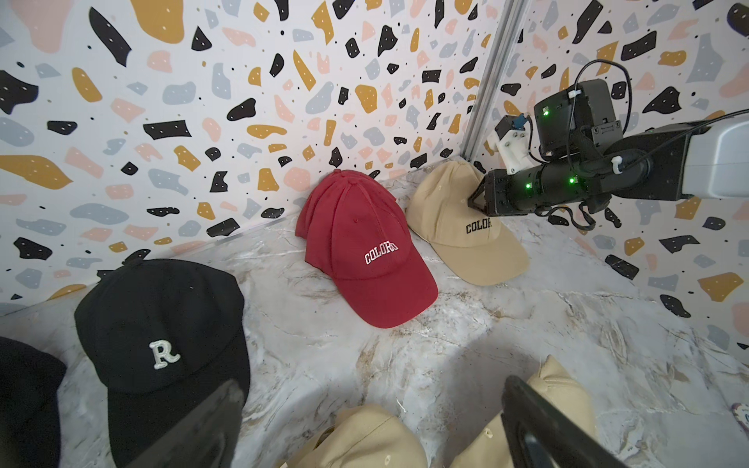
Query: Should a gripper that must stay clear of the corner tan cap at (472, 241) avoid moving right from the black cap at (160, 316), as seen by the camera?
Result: yes
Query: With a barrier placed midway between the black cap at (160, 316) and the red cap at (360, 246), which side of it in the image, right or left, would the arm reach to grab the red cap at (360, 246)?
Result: right
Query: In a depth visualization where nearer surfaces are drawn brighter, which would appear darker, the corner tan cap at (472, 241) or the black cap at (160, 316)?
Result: the corner tan cap
